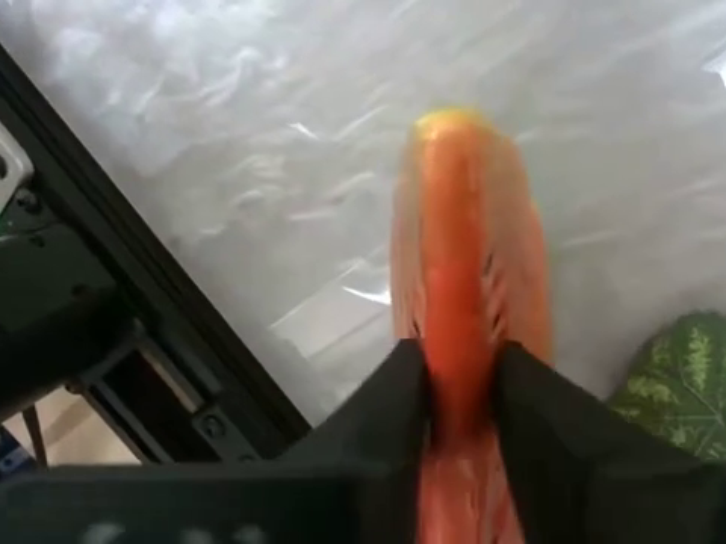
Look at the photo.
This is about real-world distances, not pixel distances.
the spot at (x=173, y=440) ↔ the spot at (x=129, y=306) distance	0.07 m
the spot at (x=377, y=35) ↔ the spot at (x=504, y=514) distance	0.13 m
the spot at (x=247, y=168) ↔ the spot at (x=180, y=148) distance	0.03 m
